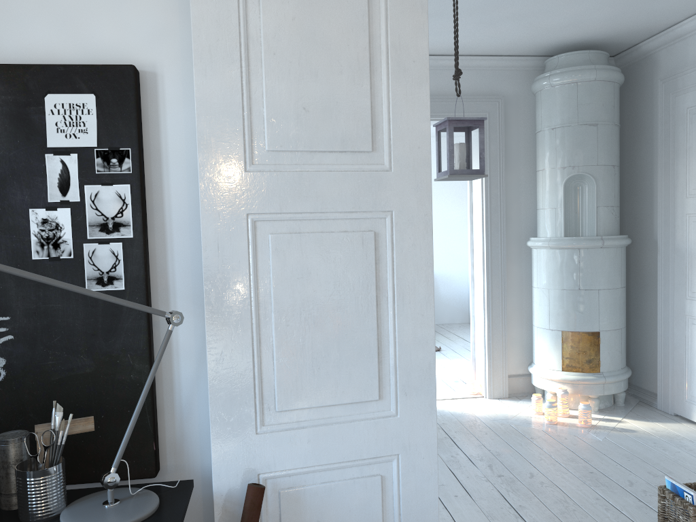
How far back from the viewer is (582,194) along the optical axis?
463 cm

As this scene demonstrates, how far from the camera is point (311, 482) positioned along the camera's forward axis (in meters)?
1.72

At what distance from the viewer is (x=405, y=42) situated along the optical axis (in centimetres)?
172

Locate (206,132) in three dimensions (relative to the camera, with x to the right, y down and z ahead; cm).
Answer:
(-37, -36, 158)

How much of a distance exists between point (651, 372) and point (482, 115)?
247 cm

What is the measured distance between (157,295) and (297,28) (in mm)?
849

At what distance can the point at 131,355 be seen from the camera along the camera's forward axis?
170 cm

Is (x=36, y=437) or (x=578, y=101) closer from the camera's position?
(x=36, y=437)

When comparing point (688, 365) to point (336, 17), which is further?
point (688, 365)

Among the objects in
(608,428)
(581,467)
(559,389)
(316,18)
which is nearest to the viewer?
(316,18)

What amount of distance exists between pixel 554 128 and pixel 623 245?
1.03 metres

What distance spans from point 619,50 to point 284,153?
419 centimetres

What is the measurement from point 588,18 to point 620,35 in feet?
1.79

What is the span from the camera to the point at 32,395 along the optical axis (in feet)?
5.48

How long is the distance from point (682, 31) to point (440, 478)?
3.46 metres

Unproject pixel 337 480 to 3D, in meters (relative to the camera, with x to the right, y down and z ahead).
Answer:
(-0.03, 0.60, 1.74)

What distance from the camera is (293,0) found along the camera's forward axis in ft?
5.33

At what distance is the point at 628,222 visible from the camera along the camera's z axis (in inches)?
198

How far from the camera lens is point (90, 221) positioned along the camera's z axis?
167 cm

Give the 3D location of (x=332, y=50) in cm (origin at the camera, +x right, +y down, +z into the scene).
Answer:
(-4, -61, 166)

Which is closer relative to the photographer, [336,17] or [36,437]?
[36,437]

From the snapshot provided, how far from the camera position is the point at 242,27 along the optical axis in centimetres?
159

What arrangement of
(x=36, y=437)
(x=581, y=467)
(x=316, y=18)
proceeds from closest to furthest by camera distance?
(x=36, y=437) → (x=316, y=18) → (x=581, y=467)
